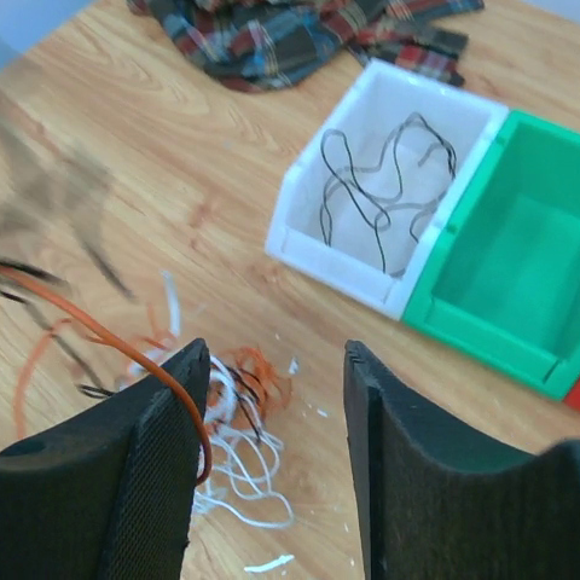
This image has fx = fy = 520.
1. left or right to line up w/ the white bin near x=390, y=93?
I'd say right.
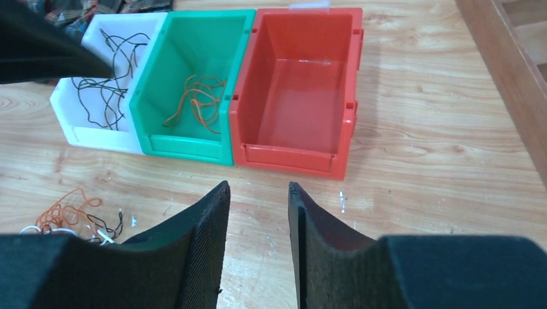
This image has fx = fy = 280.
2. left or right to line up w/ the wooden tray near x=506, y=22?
I'd say right.
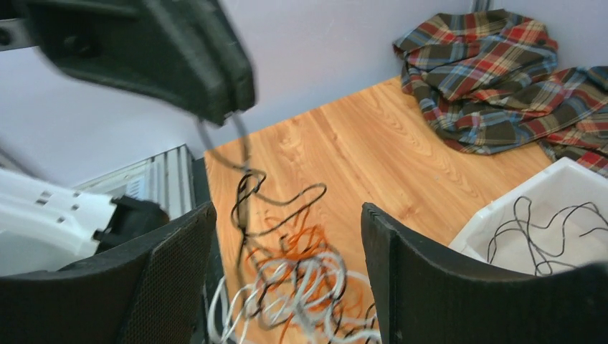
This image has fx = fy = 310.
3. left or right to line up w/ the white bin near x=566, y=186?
I'd say right.
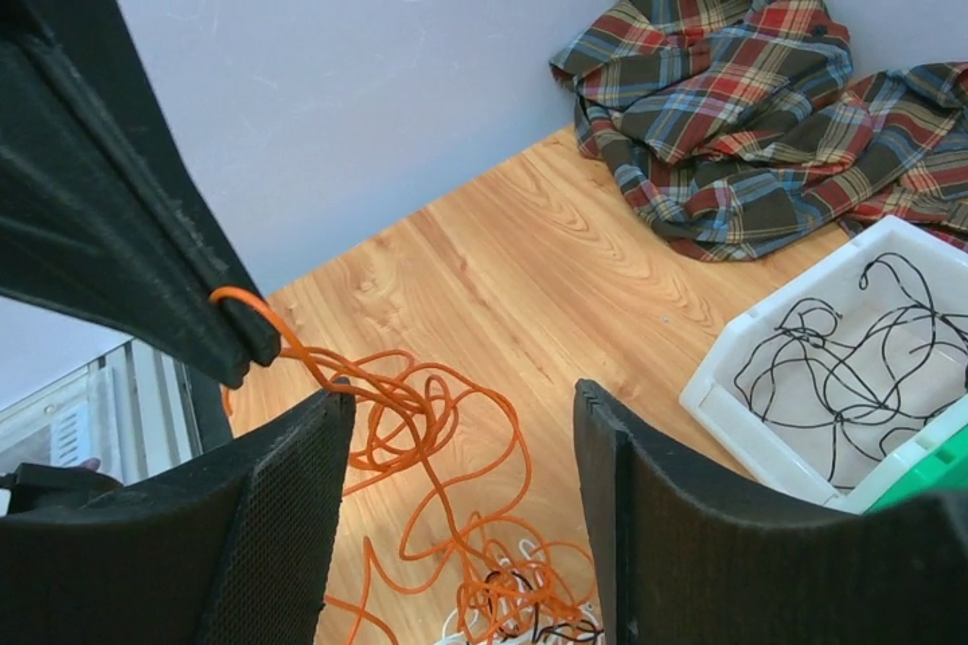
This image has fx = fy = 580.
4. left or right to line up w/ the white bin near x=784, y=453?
I'd say right.
